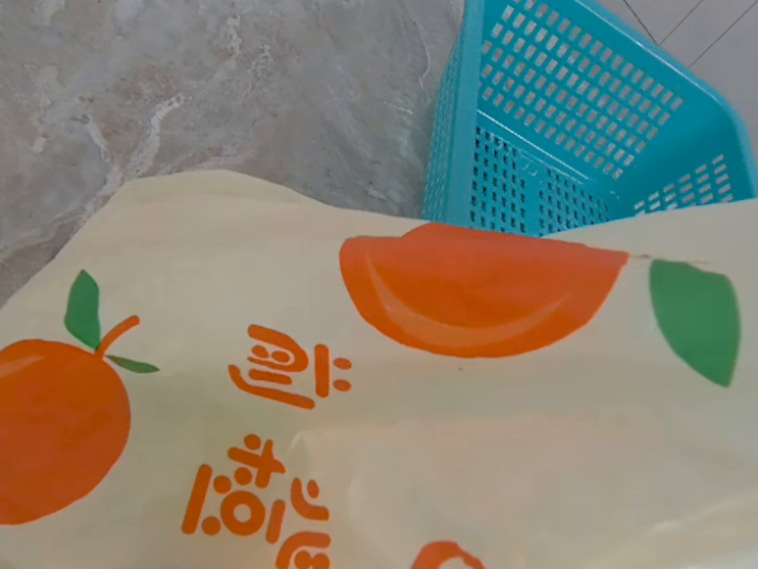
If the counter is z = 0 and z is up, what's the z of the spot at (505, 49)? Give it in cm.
approximately 4.5 centimeters
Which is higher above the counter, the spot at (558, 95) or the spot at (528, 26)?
the spot at (528, 26)
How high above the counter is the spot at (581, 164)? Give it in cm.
approximately 0.0 centimeters
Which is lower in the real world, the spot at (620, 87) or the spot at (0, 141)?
the spot at (0, 141)
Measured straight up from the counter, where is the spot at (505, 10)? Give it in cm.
approximately 6.7 centimeters
